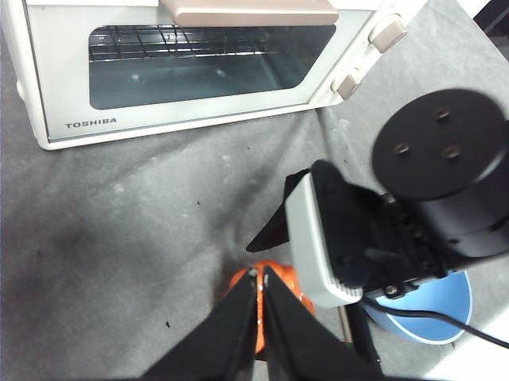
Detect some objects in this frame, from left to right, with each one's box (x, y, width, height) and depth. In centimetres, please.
1. orange pepper: [229, 260, 87, 93], 32.8 cm
2. blue bowl: [365, 272, 107, 72], 39.6 cm

